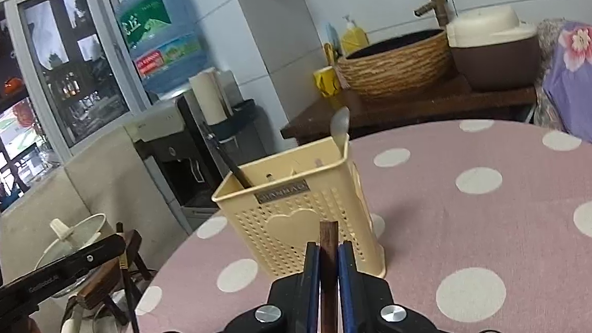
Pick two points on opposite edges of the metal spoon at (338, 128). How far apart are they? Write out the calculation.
True size ~ 4.1 cm
Edges: (338, 147), (340, 108)
Apparent size = sqrt((340 - 338)**2 + (147 - 108)**2) = 39 px
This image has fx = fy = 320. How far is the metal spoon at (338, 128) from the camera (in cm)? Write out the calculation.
Distance from the camera = focal length * true size / apparent size = 320 * 4.1 / 39 = 33.6 cm
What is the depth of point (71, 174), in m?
0.858
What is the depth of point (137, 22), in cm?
84.9
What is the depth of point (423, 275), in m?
0.327
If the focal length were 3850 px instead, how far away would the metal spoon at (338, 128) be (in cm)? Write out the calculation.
Distance from the camera = focal length * true size / apparent size = 3850 * 4.1 / 39 = 404.7 cm
